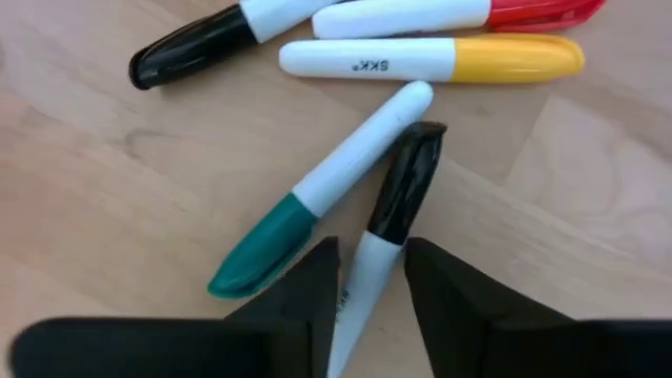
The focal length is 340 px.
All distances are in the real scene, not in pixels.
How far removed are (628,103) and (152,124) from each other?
136 mm

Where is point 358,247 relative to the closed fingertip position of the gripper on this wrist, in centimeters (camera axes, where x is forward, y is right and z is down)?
(-1.4, -0.5, -0.3)

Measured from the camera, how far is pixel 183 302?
9.2cm

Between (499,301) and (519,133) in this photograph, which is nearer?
(499,301)

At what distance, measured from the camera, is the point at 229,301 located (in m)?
0.094

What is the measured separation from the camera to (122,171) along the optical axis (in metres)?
0.089

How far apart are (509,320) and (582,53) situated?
0.083 metres

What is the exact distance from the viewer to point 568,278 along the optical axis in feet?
0.336

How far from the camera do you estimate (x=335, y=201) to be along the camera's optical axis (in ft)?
0.305

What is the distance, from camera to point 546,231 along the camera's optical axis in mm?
101

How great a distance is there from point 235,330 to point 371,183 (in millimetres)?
66

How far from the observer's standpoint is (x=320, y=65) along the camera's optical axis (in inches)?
3.55

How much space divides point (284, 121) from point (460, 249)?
62 millimetres

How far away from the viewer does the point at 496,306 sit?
0.063 m

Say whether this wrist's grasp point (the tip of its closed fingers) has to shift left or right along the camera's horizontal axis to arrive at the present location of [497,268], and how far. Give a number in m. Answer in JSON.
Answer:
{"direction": "right", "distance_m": 0.037}

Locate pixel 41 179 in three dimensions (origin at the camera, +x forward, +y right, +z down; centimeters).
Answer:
(8.7, -7.6, -0.3)

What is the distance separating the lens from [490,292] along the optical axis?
2.66 inches

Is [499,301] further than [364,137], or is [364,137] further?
[364,137]

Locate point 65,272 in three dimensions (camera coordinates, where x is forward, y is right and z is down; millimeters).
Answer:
(89, -72, 22)

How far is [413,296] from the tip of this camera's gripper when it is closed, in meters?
0.020

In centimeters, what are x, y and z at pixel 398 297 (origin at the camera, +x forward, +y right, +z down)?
(10.0, 1.8, 3.1)

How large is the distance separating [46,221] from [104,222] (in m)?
0.014

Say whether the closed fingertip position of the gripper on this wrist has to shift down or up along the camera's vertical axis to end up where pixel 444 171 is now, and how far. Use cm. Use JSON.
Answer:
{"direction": "up", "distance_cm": 2.4}

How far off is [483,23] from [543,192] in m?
0.052
